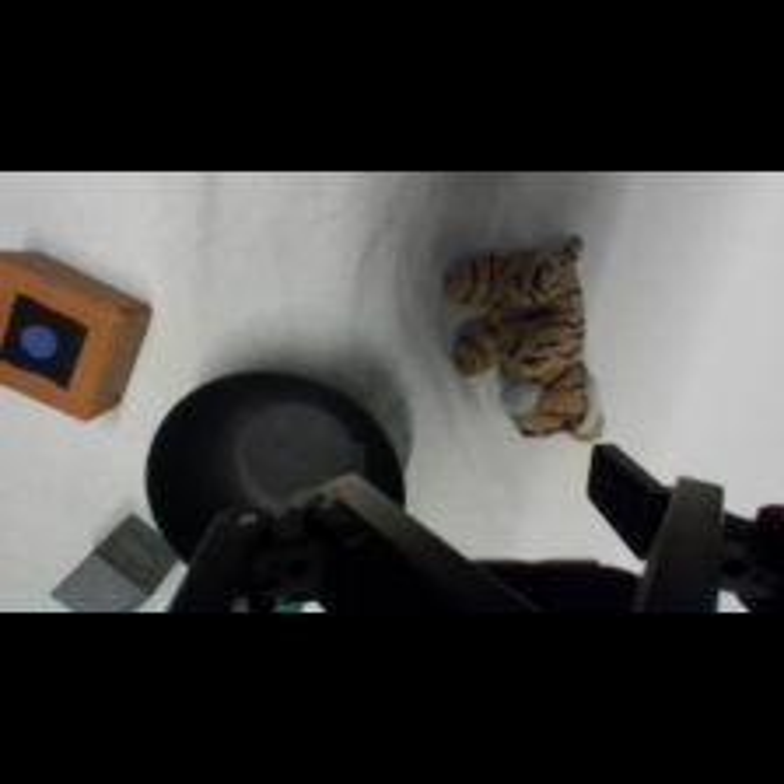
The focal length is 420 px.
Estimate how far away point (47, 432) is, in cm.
34.2
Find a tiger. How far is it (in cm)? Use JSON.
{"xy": [526, 341], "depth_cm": 25.5}
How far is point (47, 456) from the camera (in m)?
0.348
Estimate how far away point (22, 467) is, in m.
0.351
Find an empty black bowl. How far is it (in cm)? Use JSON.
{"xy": [271, 456], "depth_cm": 34.2}
